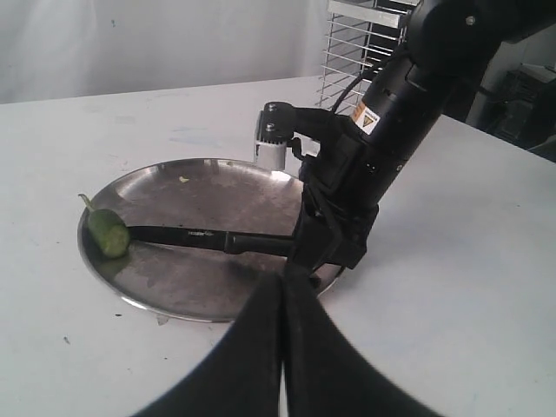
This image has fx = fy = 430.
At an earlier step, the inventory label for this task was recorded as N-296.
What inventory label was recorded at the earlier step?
The recorded inventory label was N-296.
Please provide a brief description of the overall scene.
A shallow, round grey dish rests on a white surface and holds a green vegetable and a long, dark, slender object. A black mechanical gripper reaches in from the right, over the edge of the dish. Part of a wire rack is visible in the background.
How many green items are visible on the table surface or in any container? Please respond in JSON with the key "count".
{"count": 1}
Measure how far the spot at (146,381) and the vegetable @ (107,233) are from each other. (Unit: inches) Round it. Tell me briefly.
Going straight from the spot at (146,381) to the vegetable @ (107,233) covers 6in.
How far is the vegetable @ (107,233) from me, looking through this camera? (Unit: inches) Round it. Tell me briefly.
The distance from the camera to the vegetable @ (107,233) is 15in.
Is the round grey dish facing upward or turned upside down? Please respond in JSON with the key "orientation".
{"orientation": "facing upward"}
